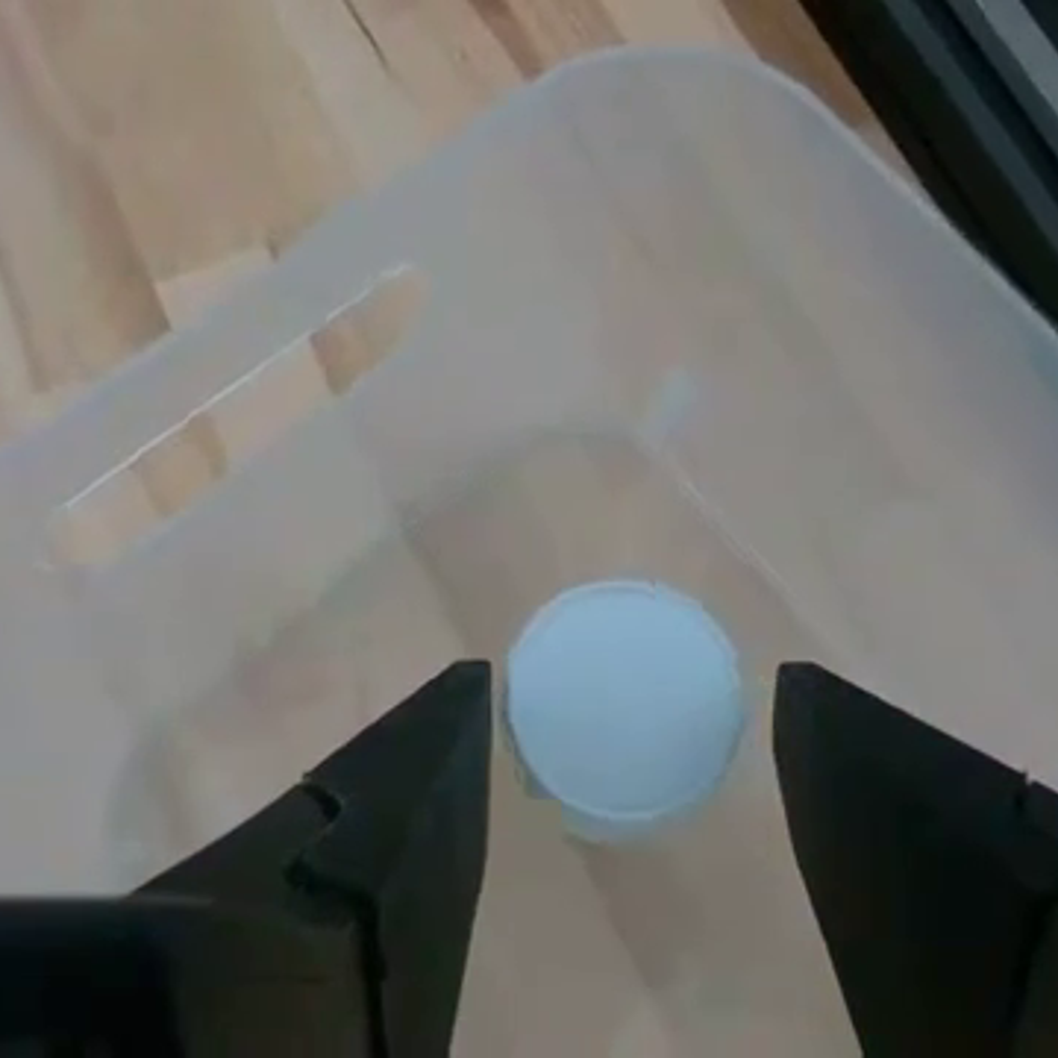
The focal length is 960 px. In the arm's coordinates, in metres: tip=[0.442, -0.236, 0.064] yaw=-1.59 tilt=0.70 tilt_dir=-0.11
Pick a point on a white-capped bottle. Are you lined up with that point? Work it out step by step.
White-capped bottle: pixel (624, 697)
Where the gripper would land, going straight down: (651, 697)
Gap right in the image ≈ -0.004 m
Gap up in the image ≈ -0.001 m
Image right, in the arm's axes = (cos(yaw), sin(yaw)) = (cos(-1.59), sin(-1.59)) = (-0.019, -1.000)
Image up, in the arm's axes = (-sin(yaw), cos(yaw)) = (1.000, -0.019)
Move = gap right × image right + gap up × image up = -0.004 × (-0.019, -1.000) + (-0.001) × (1.000, -0.019) = (-0.001, 0.004) m
Goal = tip + move = (0.442, -0.236) + (-0.001, 0.004) = (0.441, -0.232) m
Distance to move = √((-0.001)² + 0.004²) = 0.004 m
Lined up (within 0.02 m)? 0.004 < 0.02, so yes
